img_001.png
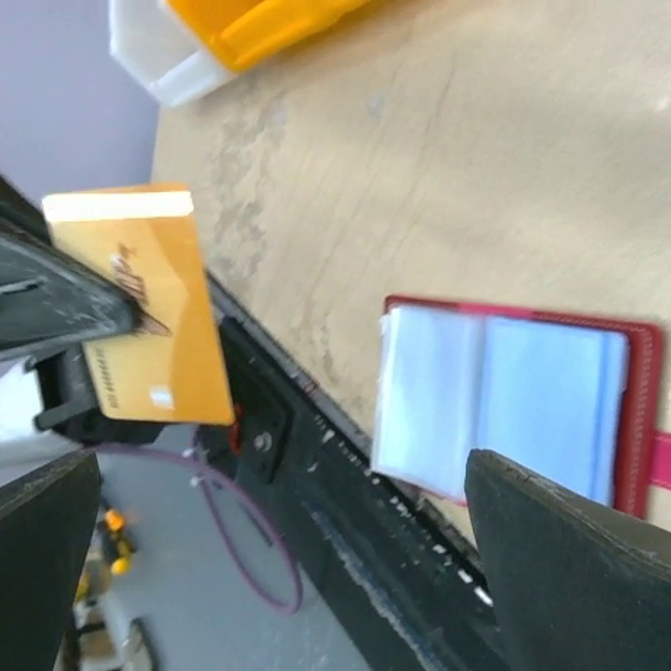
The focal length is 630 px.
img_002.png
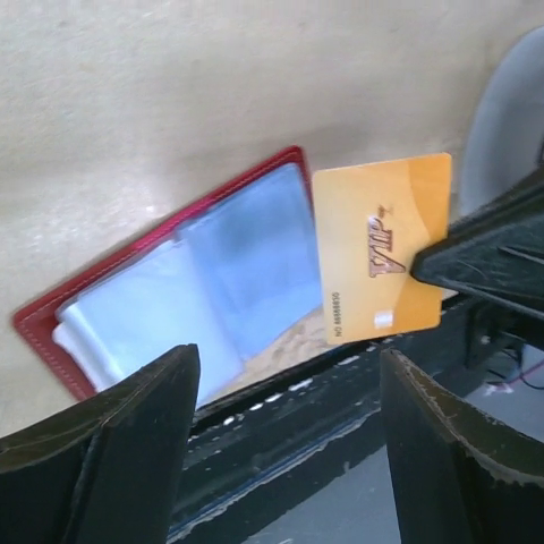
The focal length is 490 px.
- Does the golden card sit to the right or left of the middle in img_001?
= left
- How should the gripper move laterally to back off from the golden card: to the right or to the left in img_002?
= left
